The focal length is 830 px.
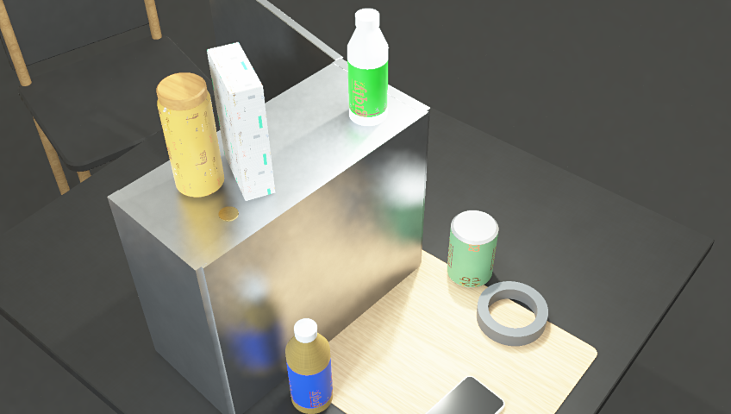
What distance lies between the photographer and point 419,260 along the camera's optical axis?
4.491 feet

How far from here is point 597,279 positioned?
53.50 inches

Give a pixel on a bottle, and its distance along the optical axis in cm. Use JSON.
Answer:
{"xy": [309, 368], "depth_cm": 110.6}

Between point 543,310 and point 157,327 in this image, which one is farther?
point 543,310

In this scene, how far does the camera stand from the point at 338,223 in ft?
3.68

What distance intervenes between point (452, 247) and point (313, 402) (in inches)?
12.94

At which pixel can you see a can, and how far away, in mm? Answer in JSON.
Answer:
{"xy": [471, 248], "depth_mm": 1277}

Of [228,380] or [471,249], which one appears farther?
[471,249]

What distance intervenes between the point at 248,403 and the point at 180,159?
0.39 metres

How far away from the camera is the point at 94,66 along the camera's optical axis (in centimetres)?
227.5

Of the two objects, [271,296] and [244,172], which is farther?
[271,296]

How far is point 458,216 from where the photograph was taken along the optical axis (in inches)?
51.49

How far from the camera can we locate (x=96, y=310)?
1322 millimetres

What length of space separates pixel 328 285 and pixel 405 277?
21.1 centimetres

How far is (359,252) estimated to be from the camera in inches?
47.48

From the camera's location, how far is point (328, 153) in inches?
43.00

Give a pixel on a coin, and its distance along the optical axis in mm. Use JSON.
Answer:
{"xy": [228, 214], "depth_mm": 1011}

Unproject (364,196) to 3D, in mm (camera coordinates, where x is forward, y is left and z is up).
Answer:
(1137, 2, 15)

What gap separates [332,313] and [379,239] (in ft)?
0.43

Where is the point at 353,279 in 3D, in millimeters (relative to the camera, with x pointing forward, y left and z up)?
(1230, 18, -106)
